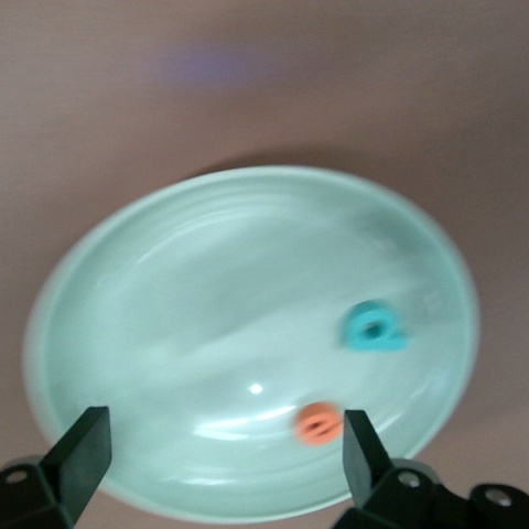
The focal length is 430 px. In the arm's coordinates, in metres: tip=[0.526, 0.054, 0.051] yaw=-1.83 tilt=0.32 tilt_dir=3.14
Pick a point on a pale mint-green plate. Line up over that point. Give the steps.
Pale mint-green plate: pixel (193, 316)
Where the gripper would land: (226, 347)
Error right in the picture ≈ -0.014 m
Error up in the picture ≈ 0.019 m
Picture right, in the arm's axes = (cos(yaw), sin(yaw)) = (cos(-1.83), sin(-1.83)) = (-0.256, -0.967)
Picture up, in the arm's axes = (-sin(yaw), cos(yaw)) = (0.967, -0.256)
Move = error right × picture right + error up × picture up = -0.014 × (-0.256, -0.967) + 0.019 × (0.967, -0.256) = (0.022, 0.009) m
Target = tip + move = (0.526, 0.054) + (0.022, 0.009) = (0.548, 0.063) m
Distance to move = √(0.022² + 0.009²) = 0.024 m
Lined up to begin with (within 0.02 m)? 0.024 ≥ 0.02, so no
